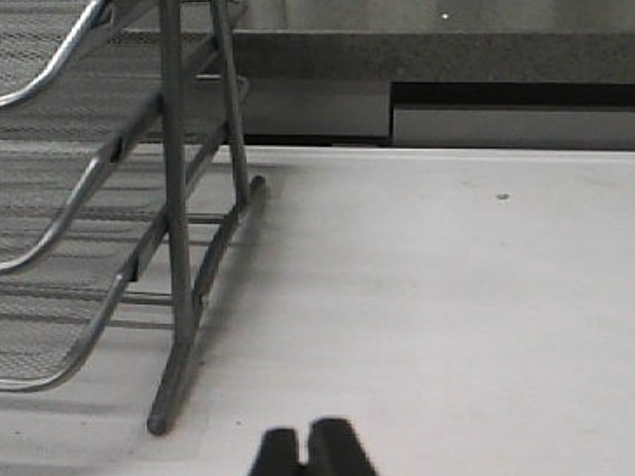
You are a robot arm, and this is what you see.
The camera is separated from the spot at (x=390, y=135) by 0.71 m.
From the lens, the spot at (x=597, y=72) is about 0.67 m away.
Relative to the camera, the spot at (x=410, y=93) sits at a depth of 0.70 m.
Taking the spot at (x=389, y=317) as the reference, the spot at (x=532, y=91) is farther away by 0.21 m.
